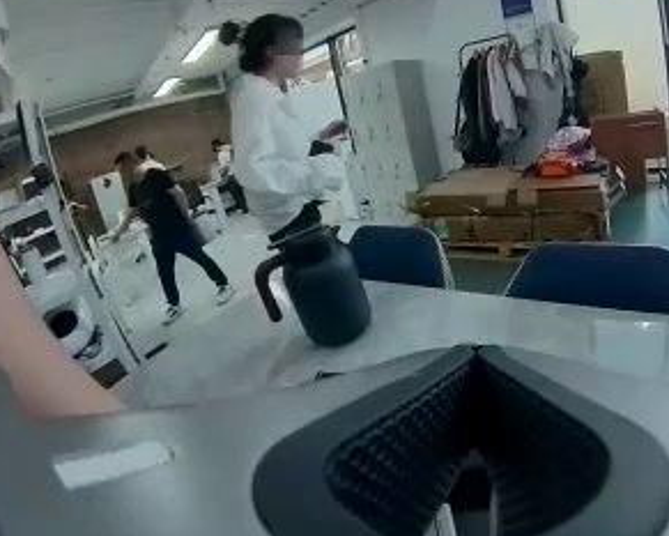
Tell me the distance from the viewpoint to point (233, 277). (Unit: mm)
3916 mm
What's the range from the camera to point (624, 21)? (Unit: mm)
1569 mm
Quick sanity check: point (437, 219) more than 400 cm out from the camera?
no
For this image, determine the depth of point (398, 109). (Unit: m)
3.100 m
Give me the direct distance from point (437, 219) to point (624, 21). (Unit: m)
2.223 m
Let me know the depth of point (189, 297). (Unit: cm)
370.0 cm
